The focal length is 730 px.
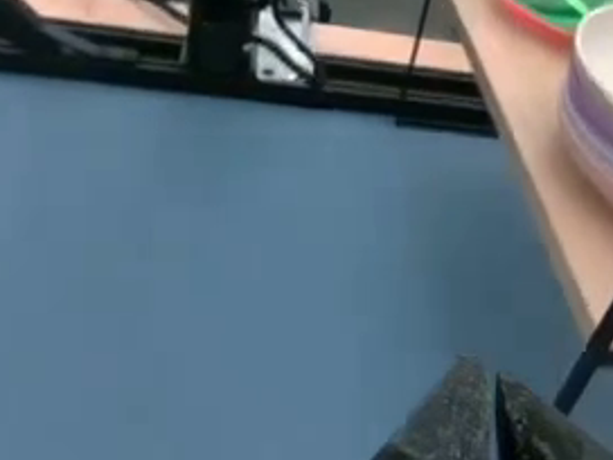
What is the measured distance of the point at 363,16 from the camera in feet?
9.01

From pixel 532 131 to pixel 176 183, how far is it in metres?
0.27

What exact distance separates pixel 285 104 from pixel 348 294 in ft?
0.78

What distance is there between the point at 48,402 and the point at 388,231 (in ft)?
0.83

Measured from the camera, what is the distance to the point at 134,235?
48.9 cm

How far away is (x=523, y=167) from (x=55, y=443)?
26.1cm

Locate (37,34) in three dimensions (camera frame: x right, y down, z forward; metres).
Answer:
(-0.209, -0.153, 0.617)

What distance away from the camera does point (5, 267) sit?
454mm

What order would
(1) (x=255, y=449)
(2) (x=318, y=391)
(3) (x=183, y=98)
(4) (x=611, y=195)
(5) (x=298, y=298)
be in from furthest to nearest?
(3) (x=183, y=98) → (5) (x=298, y=298) → (2) (x=318, y=391) → (1) (x=255, y=449) → (4) (x=611, y=195)

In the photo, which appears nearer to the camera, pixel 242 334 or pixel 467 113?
pixel 242 334

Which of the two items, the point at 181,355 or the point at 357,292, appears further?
the point at 357,292

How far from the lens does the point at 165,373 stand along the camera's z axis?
1.329ft

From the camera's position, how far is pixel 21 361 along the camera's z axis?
15.78 inches

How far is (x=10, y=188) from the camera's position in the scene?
1.685 ft

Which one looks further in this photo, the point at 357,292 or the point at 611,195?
the point at 357,292

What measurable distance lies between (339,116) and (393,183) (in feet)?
0.34

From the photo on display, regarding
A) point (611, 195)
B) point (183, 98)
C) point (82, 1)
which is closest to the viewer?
point (611, 195)

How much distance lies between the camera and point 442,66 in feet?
2.35

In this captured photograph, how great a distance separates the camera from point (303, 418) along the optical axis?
0.39 m

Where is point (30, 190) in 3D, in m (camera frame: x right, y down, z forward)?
(-0.179, -0.025, 0.514)

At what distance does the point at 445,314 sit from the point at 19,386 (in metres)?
0.25

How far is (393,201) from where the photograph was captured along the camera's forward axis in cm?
55.6

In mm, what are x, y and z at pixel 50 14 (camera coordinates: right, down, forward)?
(-222, -189, 690)
